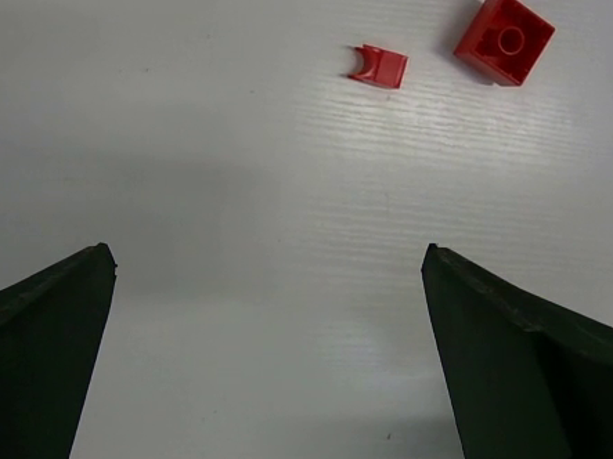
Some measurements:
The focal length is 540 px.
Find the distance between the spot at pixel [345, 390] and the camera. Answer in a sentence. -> The spot at pixel [345, 390] is at a depth of 30.6cm.
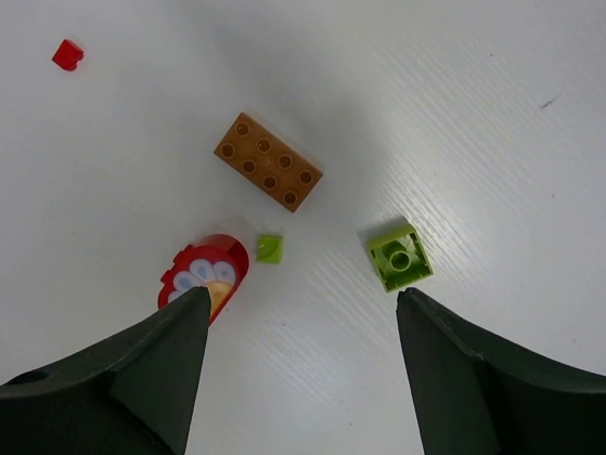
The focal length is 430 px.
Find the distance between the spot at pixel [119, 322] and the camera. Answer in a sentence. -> The spot at pixel [119, 322] is at a depth of 30.8cm.
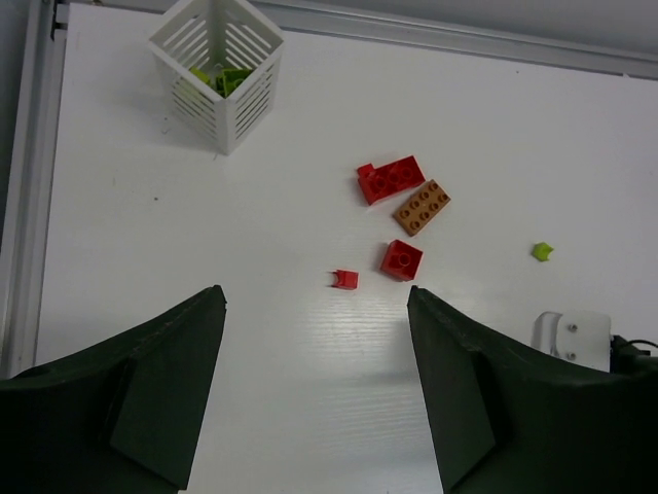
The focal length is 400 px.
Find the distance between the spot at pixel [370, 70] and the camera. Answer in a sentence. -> The spot at pixel [370, 70] is at a depth of 46.9cm.
